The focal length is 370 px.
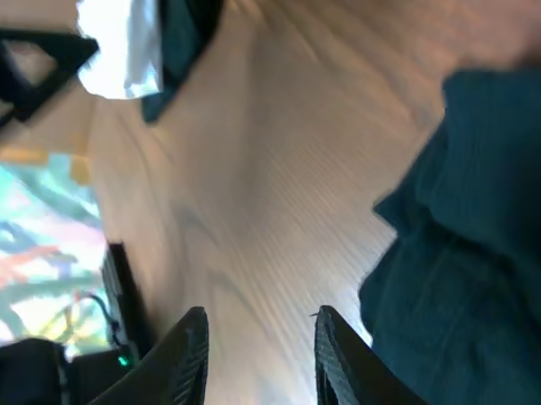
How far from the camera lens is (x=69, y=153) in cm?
82.3

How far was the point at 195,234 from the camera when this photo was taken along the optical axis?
0.377m

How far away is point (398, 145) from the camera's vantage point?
19.8 cm

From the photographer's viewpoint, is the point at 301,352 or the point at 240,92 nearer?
the point at 301,352

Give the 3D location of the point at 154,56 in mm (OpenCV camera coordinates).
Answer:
(-124, -157, 388)

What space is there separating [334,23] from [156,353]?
9.17 inches

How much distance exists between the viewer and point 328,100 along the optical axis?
239mm

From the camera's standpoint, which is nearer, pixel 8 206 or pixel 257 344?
pixel 257 344

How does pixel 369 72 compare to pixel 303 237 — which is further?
pixel 303 237

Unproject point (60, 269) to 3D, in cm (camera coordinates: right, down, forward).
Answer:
(-60.4, 19.3, 103.2)

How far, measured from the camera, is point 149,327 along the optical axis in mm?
462

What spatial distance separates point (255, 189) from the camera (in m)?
0.298

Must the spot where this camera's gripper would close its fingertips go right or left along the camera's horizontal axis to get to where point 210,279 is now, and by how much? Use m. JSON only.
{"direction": "left", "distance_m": 0.055}

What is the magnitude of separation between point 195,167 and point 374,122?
0.731 feet

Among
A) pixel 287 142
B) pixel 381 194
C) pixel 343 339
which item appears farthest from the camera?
pixel 287 142

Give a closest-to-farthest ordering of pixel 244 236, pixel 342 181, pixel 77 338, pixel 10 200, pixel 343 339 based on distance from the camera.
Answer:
pixel 343 339 < pixel 342 181 < pixel 244 236 < pixel 10 200 < pixel 77 338

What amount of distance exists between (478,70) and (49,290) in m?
1.217

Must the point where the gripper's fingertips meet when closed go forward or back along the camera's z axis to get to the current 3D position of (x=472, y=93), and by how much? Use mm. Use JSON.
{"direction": "forward", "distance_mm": 37}

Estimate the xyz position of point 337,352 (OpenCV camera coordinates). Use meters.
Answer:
(0.013, 0.029, 0.072)

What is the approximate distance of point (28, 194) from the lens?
85.0 cm

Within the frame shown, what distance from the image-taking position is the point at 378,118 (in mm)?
208

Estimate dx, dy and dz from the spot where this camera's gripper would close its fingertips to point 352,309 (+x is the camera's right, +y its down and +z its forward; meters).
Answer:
(0.051, 0.029, 0.121)

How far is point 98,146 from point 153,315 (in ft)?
1.391

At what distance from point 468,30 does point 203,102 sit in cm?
26.3

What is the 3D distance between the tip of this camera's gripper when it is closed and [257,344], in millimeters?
207

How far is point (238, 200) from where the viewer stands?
31.7 centimetres

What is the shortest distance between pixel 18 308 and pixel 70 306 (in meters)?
0.139
